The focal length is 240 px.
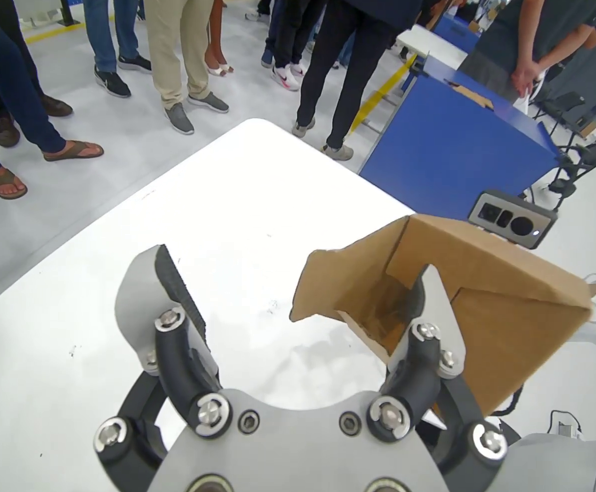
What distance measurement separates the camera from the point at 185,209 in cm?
43.2

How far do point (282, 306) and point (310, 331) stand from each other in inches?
2.39

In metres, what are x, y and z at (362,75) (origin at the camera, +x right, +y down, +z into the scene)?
(0.357, -0.941, 1.320)

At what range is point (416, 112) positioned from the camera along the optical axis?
94.5cm

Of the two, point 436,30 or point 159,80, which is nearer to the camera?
point 159,80

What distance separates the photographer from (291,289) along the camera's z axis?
0.406 metres

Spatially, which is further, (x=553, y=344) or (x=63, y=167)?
(x=63, y=167)

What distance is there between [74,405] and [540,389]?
2044 mm

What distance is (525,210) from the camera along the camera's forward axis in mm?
206

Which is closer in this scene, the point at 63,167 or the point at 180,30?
the point at 63,167

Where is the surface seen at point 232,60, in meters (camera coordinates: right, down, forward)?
(-0.602, -1.688, 2.170)

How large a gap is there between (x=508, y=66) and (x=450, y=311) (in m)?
1.493

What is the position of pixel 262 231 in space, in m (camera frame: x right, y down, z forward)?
(-0.067, -0.027, 0.452)

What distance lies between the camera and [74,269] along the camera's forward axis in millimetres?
329

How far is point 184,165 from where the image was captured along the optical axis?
1.579 feet

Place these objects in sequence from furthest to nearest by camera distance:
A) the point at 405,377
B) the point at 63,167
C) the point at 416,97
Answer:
the point at 63,167 → the point at 416,97 → the point at 405,377

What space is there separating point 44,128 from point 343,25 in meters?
1.532

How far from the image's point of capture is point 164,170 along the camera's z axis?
1.318 metres

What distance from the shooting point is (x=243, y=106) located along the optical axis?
1846 mm

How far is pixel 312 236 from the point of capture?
0.477 m

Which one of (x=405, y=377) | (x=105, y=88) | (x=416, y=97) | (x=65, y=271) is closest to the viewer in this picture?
(x=405, y=377)

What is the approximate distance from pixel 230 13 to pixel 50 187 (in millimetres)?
2980

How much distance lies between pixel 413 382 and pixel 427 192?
1283 millimetres
